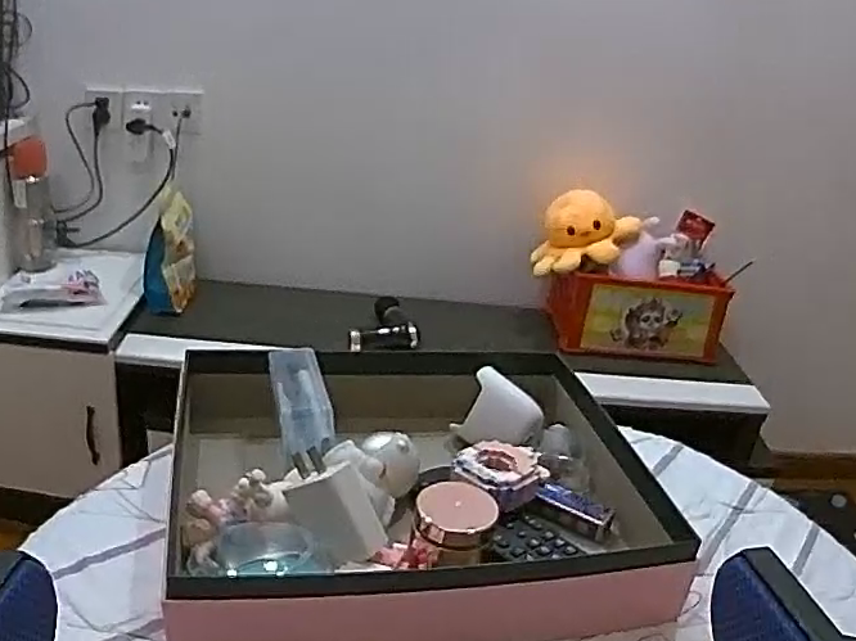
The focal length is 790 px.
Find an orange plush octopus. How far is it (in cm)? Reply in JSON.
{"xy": [585, 231], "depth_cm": 140.2}
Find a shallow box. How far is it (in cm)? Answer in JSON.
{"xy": [635, 579], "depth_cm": 38.5}
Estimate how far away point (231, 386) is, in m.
0.554
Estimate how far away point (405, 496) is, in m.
0.497
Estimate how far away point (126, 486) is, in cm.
48.3
